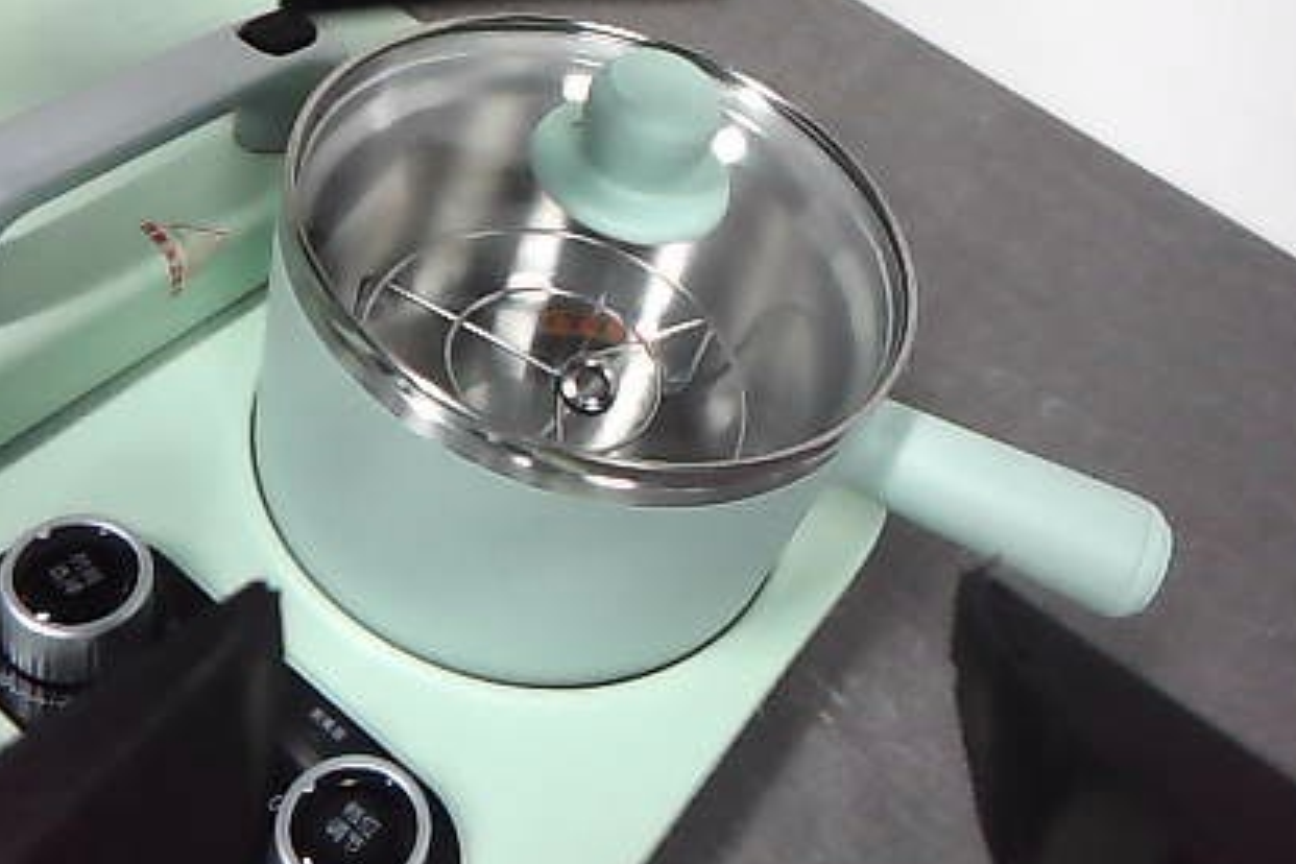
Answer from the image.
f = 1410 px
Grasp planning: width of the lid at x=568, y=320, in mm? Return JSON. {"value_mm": 104}
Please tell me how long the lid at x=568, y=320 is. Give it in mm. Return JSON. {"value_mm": 152}
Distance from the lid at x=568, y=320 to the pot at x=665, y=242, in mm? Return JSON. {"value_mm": 82}
